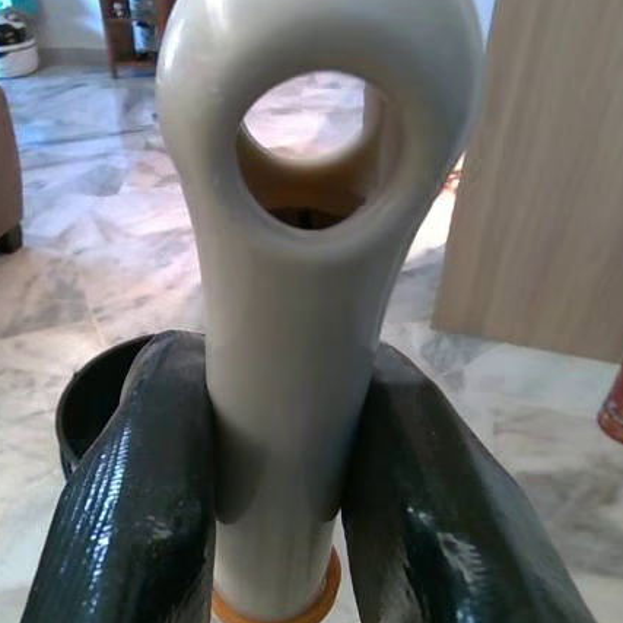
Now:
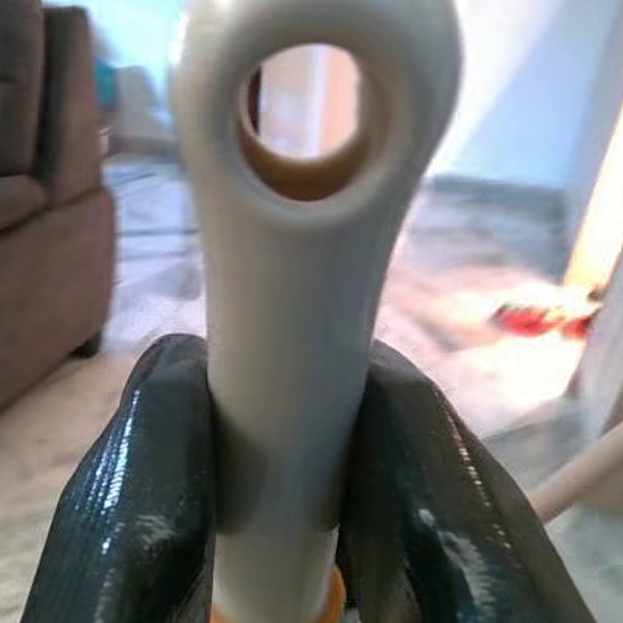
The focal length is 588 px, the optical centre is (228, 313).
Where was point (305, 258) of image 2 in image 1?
moved
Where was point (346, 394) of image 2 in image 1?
on the gripper
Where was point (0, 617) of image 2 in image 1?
out of view
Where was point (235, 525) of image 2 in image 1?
on the gripper
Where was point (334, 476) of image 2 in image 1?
on the gripper
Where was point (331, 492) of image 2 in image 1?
on the gripper
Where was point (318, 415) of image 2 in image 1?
on the gripper
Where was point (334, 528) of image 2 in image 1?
on the gripper
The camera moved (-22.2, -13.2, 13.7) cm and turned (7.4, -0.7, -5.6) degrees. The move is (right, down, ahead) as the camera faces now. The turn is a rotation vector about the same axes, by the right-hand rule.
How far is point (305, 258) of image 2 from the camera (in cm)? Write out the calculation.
Same point in image 1: it moved, so can't triangulate
Depth by eye ≈ 6.1 cm
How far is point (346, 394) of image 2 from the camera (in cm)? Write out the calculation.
Same point in image 1: it moves with the camera, so can't triangulate
Depth by eye ≈ 7.0 cm
